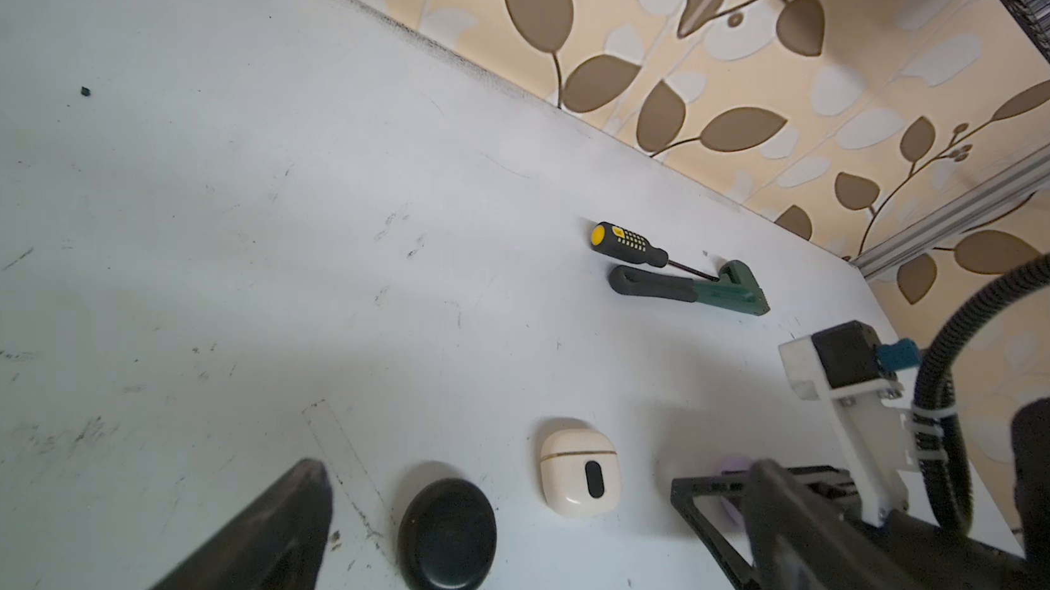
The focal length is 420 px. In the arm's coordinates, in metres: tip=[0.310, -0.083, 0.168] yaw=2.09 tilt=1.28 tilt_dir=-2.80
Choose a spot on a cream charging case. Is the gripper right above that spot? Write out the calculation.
Cream charging case: pixel (579, 461)
Going straight down, the gripper lands at: (359, 585)
Gap right in the picture ≈ 0.108 m
Gap up in the picture ≈ 0.059 m
Picture right, in the arm's axes = (cos(yaw), sin(yaw)) = (cos(2.09), sin(2.09)) = (-0.496, 0.868)
Picture up, in the arm's axes = (-sin(yaw), cos(yaw)) = (-0.868, -0.496)
Move = gap right × picture right + gap up × picture up = 0.108 × (-0.496, 0.868) + 0.059 × (-0.868, -0.496) = (-0.105, 0.064) m
Goal = tip + move = (0.310, -0.083) + (-0.105, 0.064) = (0.205, -0.019) m
Distance to move = √((-0.105)² + 0.064²) = 0.123 m
Lined up (within 0.02 m)? 0.123 ≥ 0.02, so no
